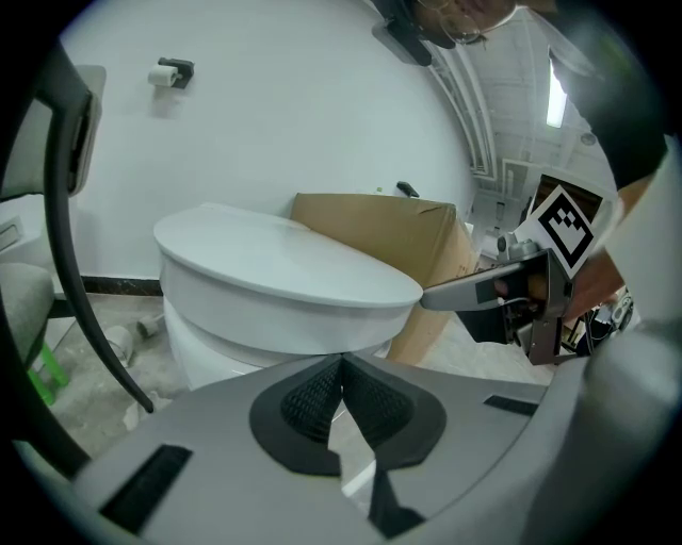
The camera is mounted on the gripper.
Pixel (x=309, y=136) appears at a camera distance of 0.732 m.
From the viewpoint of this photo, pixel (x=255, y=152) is 0.624 m away.
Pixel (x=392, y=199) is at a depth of 0.375 m.
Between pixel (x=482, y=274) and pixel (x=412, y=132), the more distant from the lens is pixel (x=412, y=132).
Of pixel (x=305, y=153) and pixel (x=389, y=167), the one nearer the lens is pixel (x=305, y=153).
